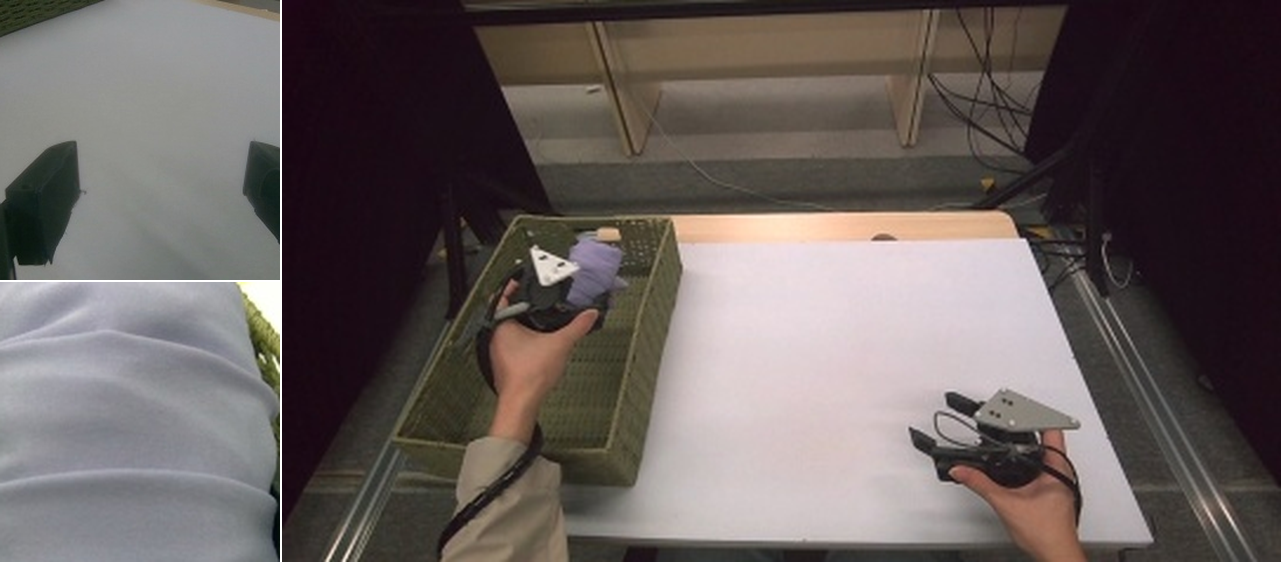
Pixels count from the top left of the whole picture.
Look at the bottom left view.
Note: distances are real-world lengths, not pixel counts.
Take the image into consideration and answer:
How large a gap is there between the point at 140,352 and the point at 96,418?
0.045ft

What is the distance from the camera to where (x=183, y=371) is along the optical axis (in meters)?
0.073

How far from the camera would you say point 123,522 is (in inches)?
2.48

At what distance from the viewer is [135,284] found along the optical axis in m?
0.076

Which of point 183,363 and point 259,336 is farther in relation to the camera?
point 259,336

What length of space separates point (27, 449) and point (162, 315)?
3.3 centimetres

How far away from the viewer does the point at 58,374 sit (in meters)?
0.069

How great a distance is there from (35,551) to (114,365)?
0.106ft

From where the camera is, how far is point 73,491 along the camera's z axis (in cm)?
6.3

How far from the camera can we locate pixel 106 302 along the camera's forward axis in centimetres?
7.4

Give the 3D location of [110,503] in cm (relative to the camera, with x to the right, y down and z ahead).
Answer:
(-0.5, 1.2, 6.3)

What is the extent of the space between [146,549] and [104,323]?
39 mm

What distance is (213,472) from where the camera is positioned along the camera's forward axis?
2.84 inches

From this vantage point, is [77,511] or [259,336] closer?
[77,511]

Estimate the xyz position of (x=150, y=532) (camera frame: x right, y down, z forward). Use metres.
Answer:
(0.001, 0.017, 0.064)

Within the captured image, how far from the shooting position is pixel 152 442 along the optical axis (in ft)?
0.226

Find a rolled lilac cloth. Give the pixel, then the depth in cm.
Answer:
(115, 457), 6.7 cm
